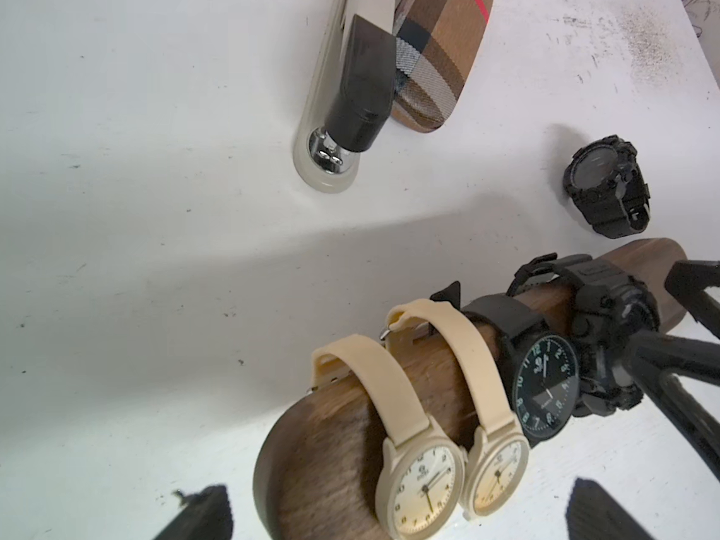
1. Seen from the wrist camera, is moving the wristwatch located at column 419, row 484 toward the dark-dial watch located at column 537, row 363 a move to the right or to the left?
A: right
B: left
A
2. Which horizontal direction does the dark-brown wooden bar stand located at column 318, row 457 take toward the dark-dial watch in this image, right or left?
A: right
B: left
A
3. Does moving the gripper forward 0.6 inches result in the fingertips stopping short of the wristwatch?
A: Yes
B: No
A
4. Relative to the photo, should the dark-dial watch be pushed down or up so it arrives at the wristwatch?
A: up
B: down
B
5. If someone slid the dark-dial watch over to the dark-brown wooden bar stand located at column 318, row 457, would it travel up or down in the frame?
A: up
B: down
B
